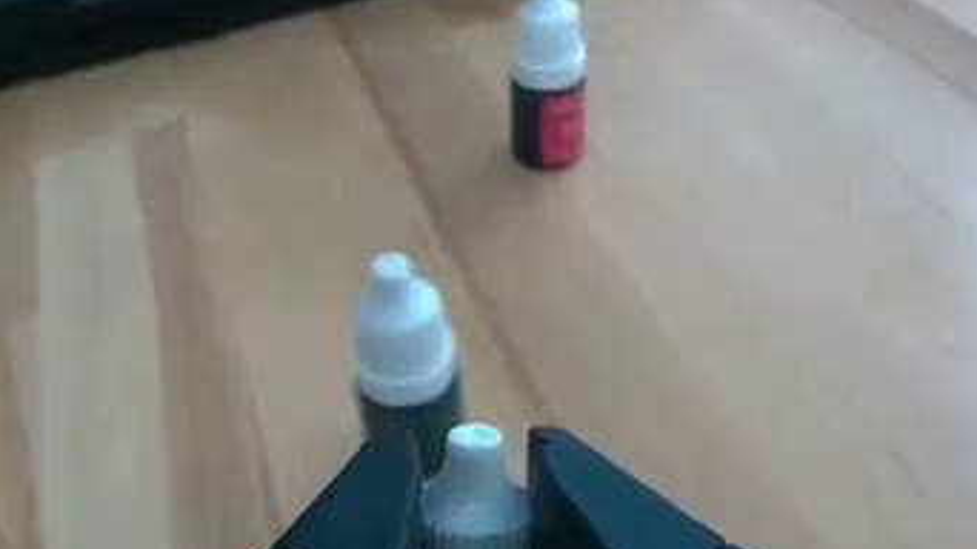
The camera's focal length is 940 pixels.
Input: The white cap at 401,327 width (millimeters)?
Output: 15 millimeters.
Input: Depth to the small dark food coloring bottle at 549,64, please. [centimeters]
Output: 21.9 centimeters.
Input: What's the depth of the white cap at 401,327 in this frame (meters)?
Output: 0.152 meters.
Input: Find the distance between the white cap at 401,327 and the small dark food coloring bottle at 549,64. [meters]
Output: 0.097 meters.
